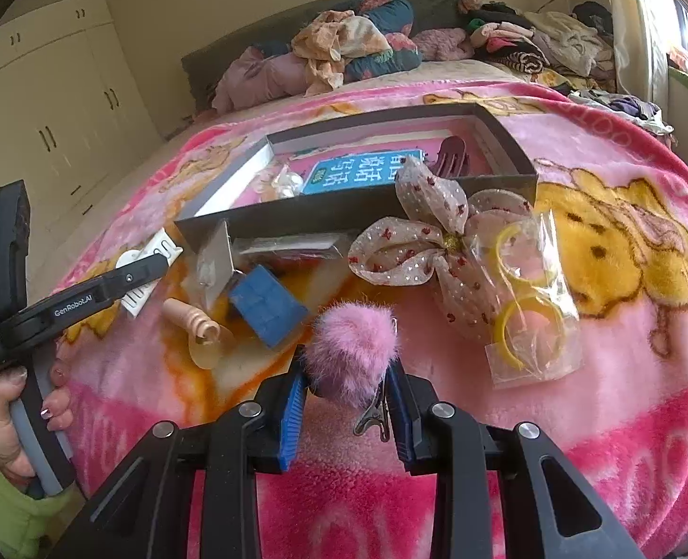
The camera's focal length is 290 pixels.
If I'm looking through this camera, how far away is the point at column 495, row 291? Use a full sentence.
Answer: Looking through the camera, the point at column 495, row 291 is about 0.127 m away.
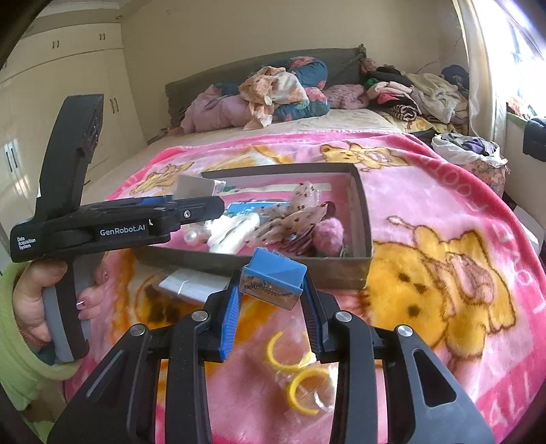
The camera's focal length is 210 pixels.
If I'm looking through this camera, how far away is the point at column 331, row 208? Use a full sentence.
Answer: Looking through the camera, the point at column 331, row 208 is about 0.245 m away.
